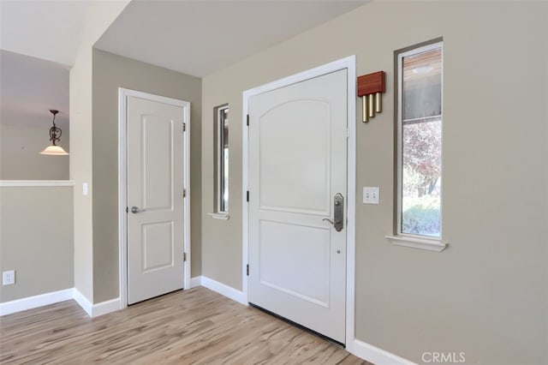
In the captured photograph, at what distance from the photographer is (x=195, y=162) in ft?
11.0

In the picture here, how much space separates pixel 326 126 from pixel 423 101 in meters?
0.67

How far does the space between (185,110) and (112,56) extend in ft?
2.72

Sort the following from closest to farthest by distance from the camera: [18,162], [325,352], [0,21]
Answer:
[325,352]
[0,21]
[18,162]

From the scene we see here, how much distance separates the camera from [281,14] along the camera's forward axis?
2.07m

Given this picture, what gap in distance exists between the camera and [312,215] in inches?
90.9

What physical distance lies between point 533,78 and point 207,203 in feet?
9.55

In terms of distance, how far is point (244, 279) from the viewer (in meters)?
2.90

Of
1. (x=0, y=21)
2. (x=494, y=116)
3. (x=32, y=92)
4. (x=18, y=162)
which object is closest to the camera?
(x=494, y=116)

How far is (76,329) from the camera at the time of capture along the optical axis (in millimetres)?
2406

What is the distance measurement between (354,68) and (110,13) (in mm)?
1923

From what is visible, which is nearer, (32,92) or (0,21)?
(0,21)

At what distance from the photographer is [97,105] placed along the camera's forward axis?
2.64 metres

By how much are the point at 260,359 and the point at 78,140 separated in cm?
271

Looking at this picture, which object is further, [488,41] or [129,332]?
[129,332]

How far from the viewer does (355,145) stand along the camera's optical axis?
203cm

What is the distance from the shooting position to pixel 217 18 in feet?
6.97

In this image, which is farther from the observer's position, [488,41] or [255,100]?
[255,100]

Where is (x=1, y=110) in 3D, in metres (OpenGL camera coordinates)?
(-4.53, 1.20, -4.75)

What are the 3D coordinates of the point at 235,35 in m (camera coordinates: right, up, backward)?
(-0.32, 1.22, -2.38)

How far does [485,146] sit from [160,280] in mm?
3063

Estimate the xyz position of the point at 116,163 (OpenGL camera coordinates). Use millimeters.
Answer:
(-1517, 185, -2746)

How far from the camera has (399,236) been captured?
6.03 feet
